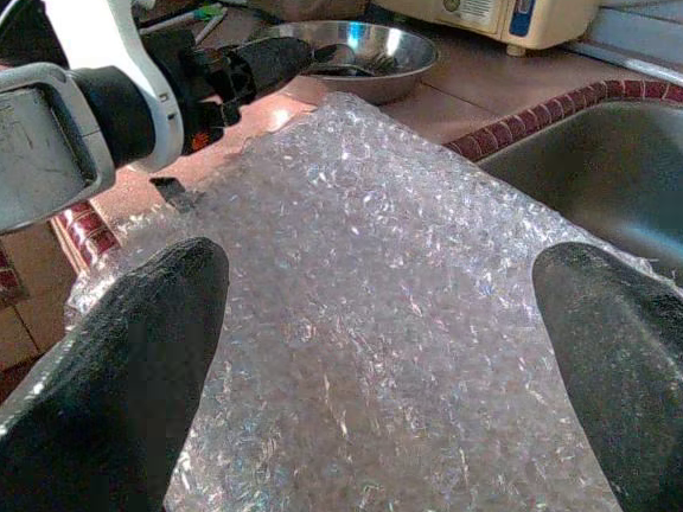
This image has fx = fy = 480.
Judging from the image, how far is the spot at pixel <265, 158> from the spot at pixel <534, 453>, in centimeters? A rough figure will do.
17 centimeters
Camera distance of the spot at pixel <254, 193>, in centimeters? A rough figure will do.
22 centimeters
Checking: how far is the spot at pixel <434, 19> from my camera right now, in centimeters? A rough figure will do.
48 centimeters
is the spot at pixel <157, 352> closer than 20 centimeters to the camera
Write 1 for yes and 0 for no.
1
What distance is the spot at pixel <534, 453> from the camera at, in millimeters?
131 millimeters
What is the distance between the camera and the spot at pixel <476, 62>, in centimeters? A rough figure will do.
45 centimeters
